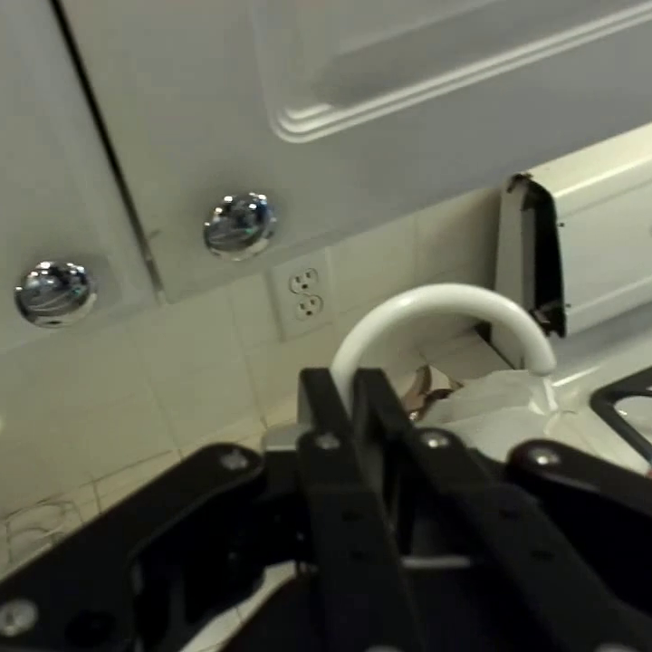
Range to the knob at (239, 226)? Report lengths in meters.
0.265 m from the camera.
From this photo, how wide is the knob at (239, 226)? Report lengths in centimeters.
About 3.0 cm.
